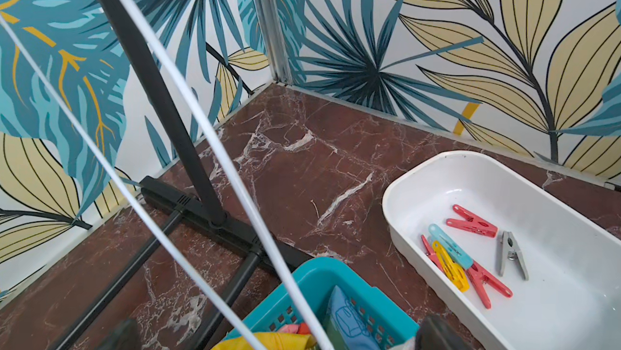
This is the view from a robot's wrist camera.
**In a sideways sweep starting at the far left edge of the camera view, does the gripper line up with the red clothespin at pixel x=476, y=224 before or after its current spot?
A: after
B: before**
A

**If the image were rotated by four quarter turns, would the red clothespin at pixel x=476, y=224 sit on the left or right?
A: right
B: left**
A

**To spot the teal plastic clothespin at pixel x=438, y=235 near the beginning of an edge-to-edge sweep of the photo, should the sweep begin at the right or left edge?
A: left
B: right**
B

